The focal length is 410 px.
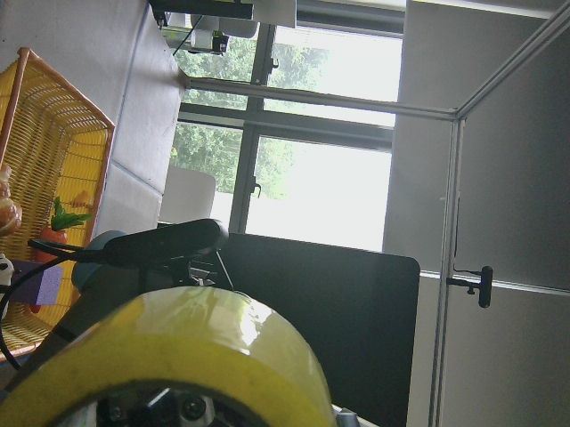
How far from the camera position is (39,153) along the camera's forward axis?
2.182 ft

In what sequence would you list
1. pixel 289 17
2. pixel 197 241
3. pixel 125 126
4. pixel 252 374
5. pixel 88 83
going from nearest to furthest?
pixel 252 374, pixel 197 241, pixel 88 83, pixel 125 126, pixel 289 17

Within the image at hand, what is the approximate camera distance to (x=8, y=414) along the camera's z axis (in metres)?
0.200

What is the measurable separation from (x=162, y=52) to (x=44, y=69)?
67.6 cm

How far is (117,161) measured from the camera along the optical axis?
983mm

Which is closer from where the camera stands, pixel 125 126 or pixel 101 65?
pixel 101 65

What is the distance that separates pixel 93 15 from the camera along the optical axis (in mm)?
788

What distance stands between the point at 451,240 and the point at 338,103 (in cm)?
56.3

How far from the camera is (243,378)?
0.476 ft

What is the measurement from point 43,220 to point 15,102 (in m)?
0.261

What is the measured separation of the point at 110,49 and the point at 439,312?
112.8 cm

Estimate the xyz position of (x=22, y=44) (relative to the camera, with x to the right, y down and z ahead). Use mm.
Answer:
(-386, -253, 606)

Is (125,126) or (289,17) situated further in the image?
(289,17)

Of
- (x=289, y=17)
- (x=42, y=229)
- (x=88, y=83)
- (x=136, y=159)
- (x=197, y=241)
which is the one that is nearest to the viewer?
(x=197, y=241)

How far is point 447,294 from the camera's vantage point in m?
1.263

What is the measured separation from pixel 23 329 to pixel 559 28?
3.907 ft

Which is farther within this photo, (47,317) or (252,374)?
(47,317)

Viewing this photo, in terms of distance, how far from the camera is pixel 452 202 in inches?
51.61

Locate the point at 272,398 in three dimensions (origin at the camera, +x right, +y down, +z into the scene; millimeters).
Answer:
(-5, 66, 149)

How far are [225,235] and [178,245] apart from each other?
42 mm

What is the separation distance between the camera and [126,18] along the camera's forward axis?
0.929m

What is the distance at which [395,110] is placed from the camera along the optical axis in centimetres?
137.6

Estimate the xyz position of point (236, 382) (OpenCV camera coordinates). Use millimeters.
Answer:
(-17, 58, 144)
